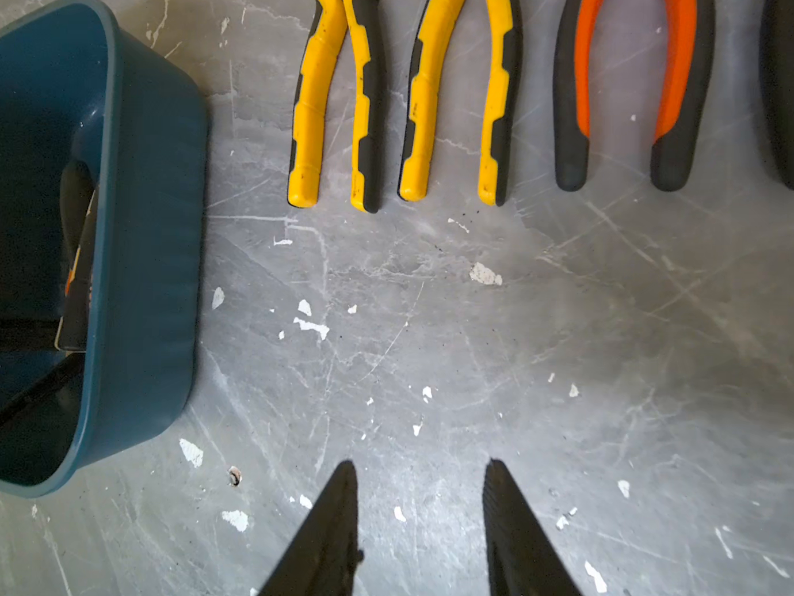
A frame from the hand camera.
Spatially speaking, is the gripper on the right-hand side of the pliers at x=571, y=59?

No

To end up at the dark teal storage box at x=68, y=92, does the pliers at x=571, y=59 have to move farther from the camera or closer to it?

Farther

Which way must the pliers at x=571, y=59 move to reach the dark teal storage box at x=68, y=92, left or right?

Left

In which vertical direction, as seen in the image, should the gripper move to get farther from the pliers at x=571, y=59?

Down

